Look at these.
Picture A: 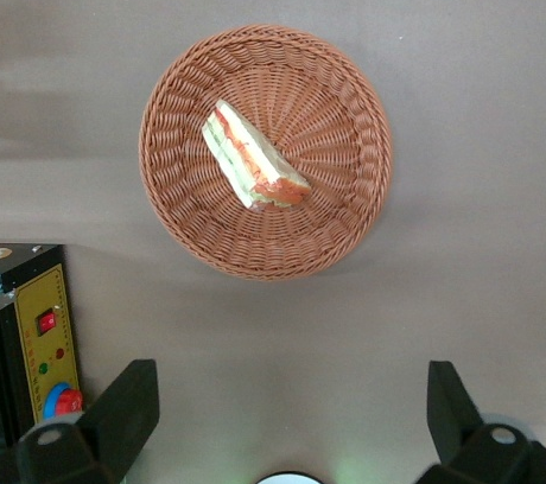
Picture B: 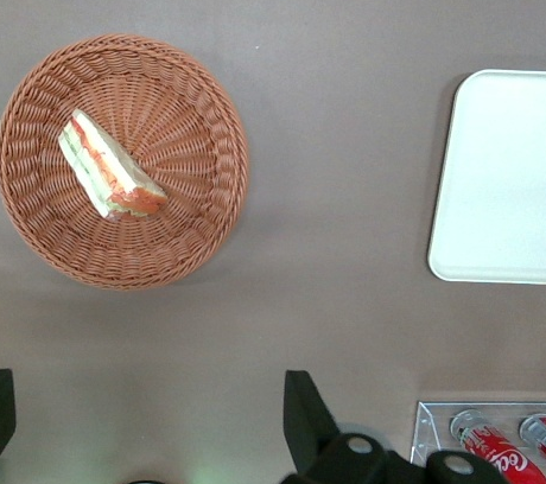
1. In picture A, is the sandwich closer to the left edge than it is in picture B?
no
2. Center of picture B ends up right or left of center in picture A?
right
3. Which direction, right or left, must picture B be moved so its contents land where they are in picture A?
right
